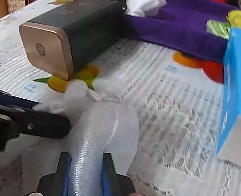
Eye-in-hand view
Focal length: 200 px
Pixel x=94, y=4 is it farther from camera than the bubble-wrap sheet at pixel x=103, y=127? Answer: yep
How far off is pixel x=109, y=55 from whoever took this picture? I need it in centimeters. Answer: 27.1
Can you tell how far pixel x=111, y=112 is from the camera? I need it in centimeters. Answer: 12.7
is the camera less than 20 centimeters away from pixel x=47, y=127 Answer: yep
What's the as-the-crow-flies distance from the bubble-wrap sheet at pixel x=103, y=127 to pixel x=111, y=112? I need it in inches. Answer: 0.5
